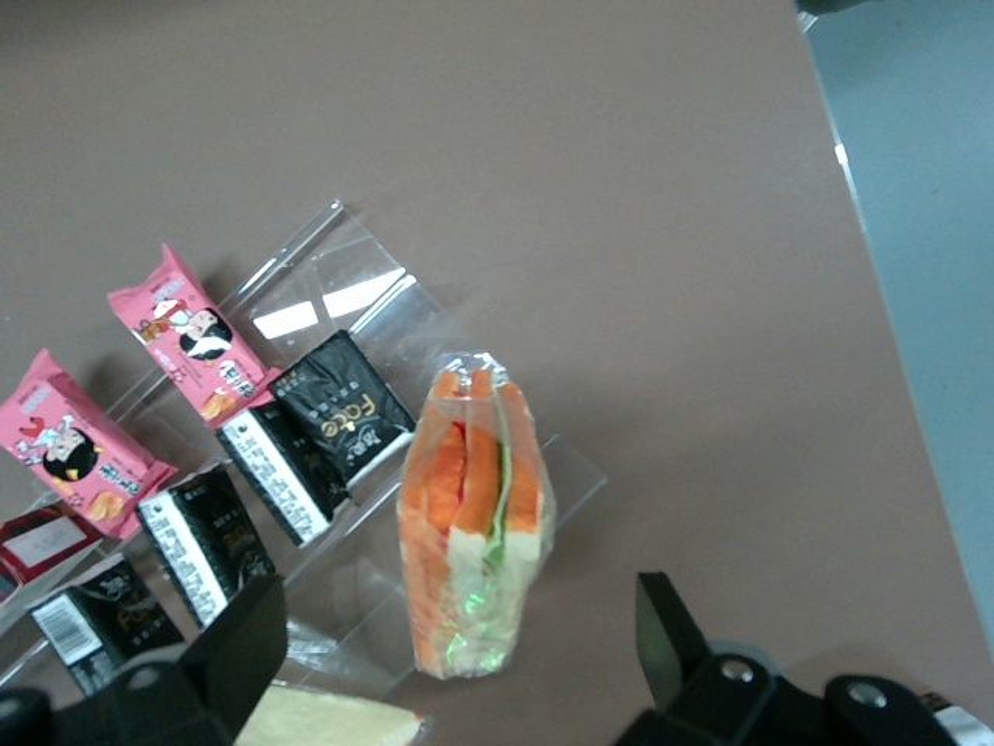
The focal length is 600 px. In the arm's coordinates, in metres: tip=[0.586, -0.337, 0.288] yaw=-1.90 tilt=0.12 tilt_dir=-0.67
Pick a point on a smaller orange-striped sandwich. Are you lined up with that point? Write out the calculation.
Smaller orange-striped sandwich: at (471, 522)
Going straight down, the gripper lands at: (469, 532)
Offset right in the picture ≈ 0.000 m
Offset up in the picture ≈ 0.003 m
Picture right, in the arm's axes = (cos(yaw), sin(yaw)) = (cos(-1.90), sin(-1.90)) = (-0.323, -0.946)
Picture up, in the arm's axes = (-sin(yaw), cos(yaw)) = (0.946, -0.323)
Move = offset right × picture right + offset up × picture up = 0.000 × (-0.323, -0.946) + 0.003 × (0.946, -0.323) = (0.003, -0.001) m
Goal = tip + move = (0.586, -0.337) + (0.003, -0.001) = (0.589, -0.338) m
Distance to move = √(0.003² + (-0.001)²) = 0.003 m
Lined up (within 0.02 m)? 0.003 < 0.02, so yes
